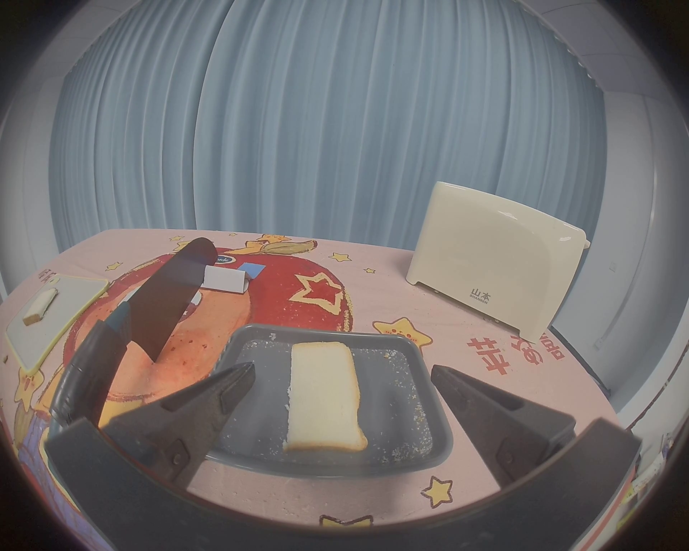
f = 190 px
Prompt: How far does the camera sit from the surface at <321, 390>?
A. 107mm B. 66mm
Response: A

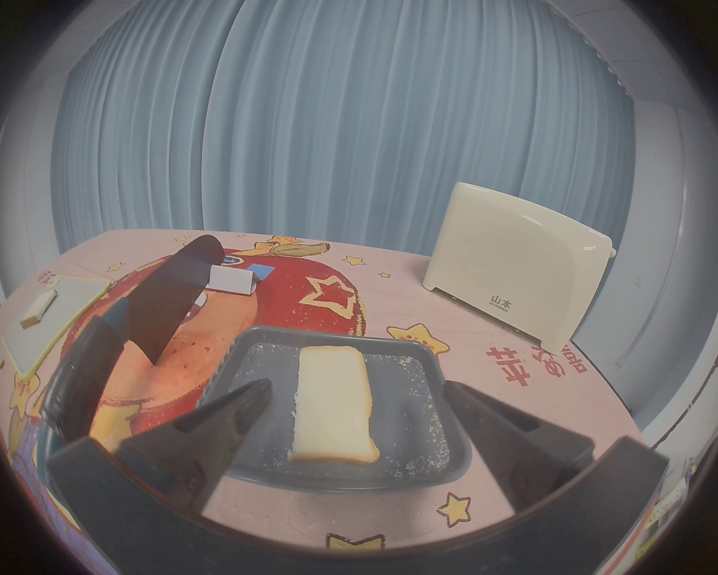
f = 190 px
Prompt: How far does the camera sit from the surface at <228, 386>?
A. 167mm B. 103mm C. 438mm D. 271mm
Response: B

